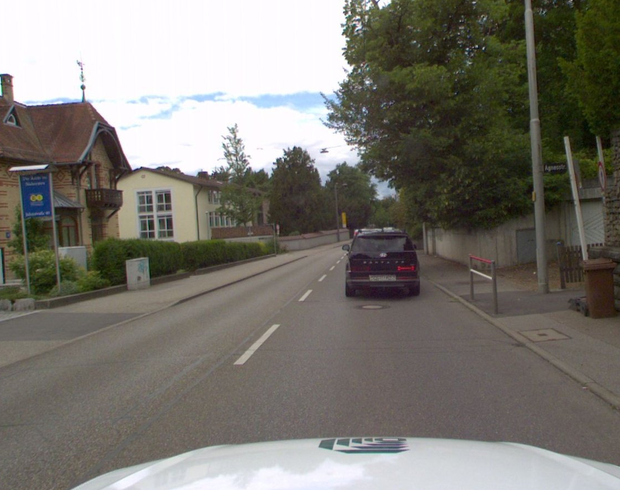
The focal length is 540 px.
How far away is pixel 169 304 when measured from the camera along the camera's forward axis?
14.9 meters

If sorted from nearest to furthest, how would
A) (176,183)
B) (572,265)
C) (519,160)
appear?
(572,265) → (519,160) → (176,183)

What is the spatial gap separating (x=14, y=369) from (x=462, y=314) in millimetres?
7362

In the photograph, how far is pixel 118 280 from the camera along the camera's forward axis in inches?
768

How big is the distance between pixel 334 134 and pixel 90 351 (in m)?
15.4

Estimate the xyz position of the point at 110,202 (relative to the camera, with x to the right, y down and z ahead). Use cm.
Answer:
(-1270, -276, 3597)

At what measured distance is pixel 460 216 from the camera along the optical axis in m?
19.2

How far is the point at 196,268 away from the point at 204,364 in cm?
2154

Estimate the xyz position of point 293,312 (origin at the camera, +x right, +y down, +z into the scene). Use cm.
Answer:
(-27, 138, 1121)

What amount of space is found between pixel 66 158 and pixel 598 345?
107 ft

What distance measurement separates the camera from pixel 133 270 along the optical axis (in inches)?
750

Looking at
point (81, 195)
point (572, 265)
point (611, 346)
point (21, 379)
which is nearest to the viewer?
point (611, 346)

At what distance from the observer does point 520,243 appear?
18805mm

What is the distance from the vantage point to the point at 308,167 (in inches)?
2997

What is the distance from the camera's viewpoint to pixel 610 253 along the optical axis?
27.5 feet

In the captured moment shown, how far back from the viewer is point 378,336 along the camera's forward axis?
8261 mm

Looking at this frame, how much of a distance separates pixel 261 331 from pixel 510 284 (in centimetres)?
837

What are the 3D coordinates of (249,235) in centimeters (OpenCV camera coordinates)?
(-550, -94, 5204)

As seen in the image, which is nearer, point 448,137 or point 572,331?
point 572,331

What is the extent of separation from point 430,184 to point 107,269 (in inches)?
460

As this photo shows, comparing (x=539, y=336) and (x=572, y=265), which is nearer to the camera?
(x=539, y=336)

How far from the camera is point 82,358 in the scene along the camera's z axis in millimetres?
8375

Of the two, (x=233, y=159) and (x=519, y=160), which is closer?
(x=519, y=160)
